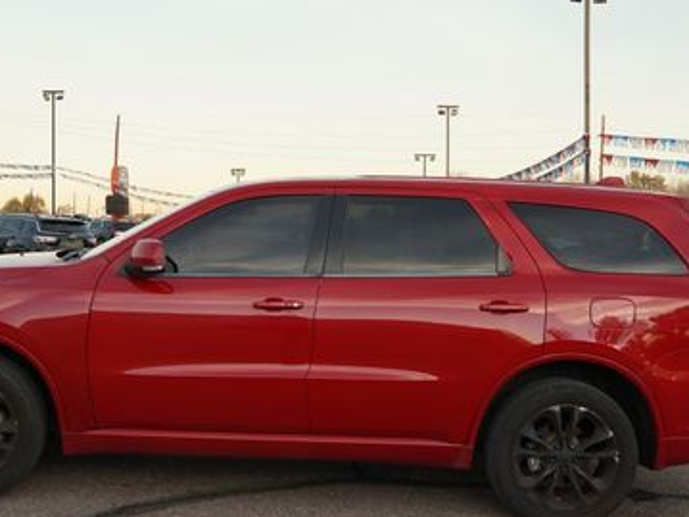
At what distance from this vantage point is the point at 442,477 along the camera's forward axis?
512 cm

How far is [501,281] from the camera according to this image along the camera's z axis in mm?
4453

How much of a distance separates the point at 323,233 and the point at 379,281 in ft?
1.29

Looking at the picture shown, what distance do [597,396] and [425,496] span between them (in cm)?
109

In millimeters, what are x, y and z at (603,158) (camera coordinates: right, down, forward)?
(10606, -4094, 36068)

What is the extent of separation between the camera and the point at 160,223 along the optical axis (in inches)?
179

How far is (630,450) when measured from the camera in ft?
14.3

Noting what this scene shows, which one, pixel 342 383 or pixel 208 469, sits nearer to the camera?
pixel 342 383

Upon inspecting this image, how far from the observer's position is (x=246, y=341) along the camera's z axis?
4334 millimetres

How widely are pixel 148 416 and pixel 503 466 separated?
180cm

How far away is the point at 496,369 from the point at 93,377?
2018mm

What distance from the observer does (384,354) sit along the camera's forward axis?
14.2ft

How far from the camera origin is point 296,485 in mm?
4855

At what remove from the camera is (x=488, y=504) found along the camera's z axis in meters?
4.69

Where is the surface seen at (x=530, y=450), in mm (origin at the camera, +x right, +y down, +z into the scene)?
(925, 956, 4388)

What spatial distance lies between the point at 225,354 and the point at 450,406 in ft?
3.76

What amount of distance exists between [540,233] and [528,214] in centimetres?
12

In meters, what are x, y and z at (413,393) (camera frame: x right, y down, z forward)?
(0.34, 0.66, 4.32)

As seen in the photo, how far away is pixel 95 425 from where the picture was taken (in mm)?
4405
